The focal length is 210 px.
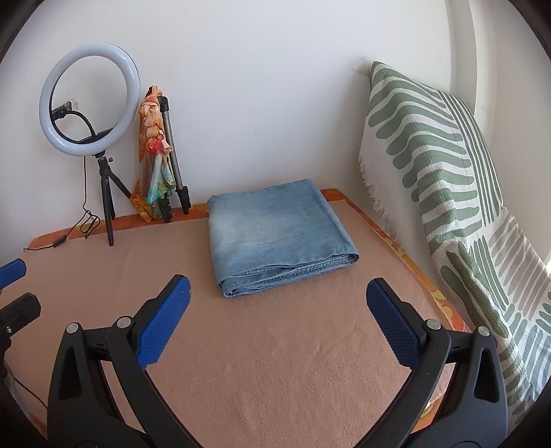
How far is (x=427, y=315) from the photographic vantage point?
0.872ft

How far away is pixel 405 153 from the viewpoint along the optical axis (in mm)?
438

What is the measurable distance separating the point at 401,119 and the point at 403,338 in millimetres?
520

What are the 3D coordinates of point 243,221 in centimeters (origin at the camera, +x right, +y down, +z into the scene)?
(-6.8, 0.6, 42.1)

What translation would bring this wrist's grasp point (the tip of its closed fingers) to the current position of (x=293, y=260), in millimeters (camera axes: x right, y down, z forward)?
(25, 32, 216)

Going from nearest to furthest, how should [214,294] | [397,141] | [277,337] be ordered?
[277,337] < [214,294] < [397,141]

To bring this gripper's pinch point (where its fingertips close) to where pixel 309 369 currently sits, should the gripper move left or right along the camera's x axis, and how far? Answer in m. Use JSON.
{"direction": "right", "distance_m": 0.039}

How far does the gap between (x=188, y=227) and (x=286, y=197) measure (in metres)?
0.238

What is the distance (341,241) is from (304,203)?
13.5 centimetres

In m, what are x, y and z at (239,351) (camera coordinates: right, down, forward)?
(-0.050, 0.176, 0.239)

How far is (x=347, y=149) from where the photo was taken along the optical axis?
60.7 cm

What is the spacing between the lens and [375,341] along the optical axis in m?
0.244

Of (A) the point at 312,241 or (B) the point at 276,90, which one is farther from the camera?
(B) the point at 276,90

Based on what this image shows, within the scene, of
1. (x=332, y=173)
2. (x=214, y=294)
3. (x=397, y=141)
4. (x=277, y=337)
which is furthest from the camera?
(x=332, y=173)

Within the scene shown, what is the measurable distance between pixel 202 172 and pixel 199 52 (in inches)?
12.17

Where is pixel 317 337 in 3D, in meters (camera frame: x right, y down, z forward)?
(0.056, 0.165, 0.259)

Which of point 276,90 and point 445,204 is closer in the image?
point 445,204

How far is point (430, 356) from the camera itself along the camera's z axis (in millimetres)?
45

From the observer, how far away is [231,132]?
488 millimetres

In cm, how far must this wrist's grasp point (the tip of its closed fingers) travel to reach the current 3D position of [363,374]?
21.3

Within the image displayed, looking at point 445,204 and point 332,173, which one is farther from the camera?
point 332,173

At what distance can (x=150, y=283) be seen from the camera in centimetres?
32.2

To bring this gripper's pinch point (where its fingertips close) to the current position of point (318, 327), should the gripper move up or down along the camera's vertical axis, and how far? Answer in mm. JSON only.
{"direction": "down", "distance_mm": 119}

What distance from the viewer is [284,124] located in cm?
51.6

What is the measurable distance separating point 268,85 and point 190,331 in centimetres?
53.3

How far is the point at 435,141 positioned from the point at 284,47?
1.425 ft

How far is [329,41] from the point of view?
0.411 m
